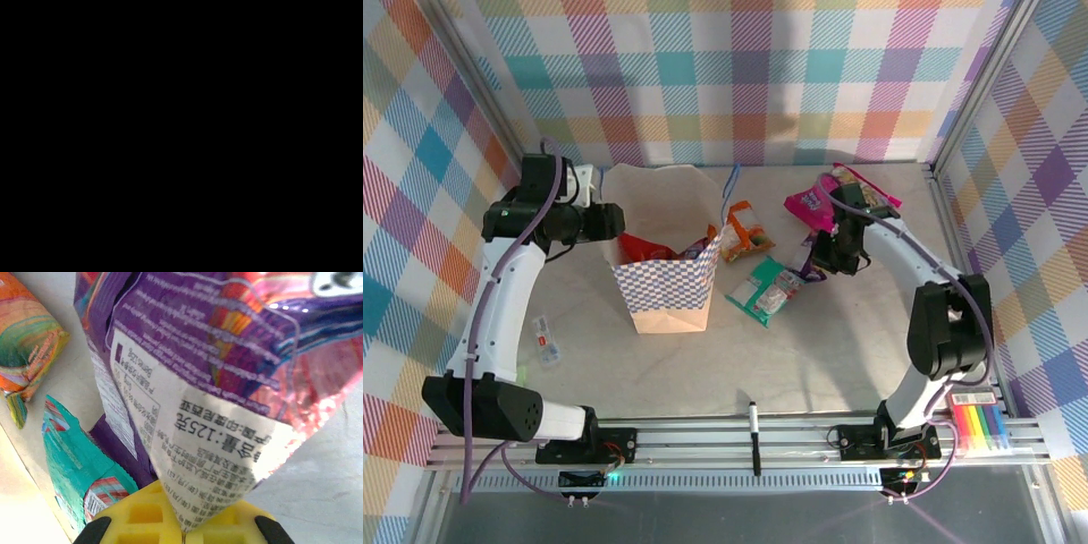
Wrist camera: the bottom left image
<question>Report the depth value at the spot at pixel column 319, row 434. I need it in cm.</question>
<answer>13.5 cm from the camera.</answer>
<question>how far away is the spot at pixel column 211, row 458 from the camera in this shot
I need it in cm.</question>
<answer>I'd say 5.4 cm.</answer>
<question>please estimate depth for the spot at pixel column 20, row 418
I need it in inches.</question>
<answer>Its depth is about 8.5 in.</answer>
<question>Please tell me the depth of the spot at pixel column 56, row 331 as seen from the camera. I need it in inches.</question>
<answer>The depth is 6.2 in.</answer>
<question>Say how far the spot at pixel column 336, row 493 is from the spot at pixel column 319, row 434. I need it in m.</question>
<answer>Close to 0.043 m.</answer>
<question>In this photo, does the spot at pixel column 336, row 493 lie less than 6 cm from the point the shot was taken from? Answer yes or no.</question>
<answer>no</answer>
